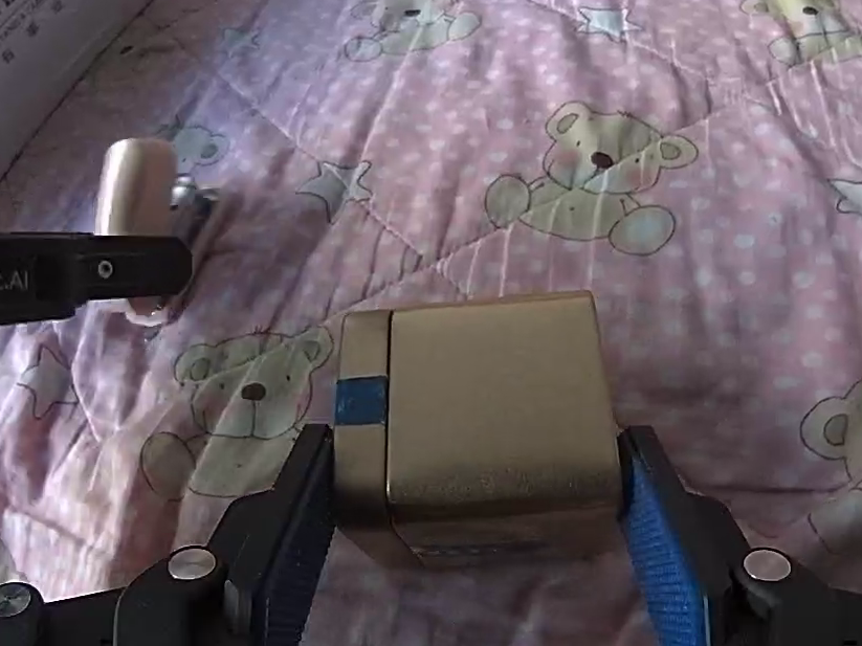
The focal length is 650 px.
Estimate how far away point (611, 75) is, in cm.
23.1
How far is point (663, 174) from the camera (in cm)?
20.0
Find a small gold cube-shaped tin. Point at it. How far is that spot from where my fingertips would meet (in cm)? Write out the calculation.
Where the fingertips would meet: at (476, 450), depth ≈ 12.9 cm
Small gold cube-shaped tin: at (491, 417), depth ≈ 11.2 cm
Ahead = object depth − fingertip depth = 11.2 − 12.9 = -1.7 cm
Right of the fingertips ≈ 0.3 cm
Down from the fingertips ≈ -1.1 cm
Distance = √(ahead² + right² + down²) = √((-1.7)² + 0.3² + (-1.1)²) = 2.0 cm
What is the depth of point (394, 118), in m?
0.236
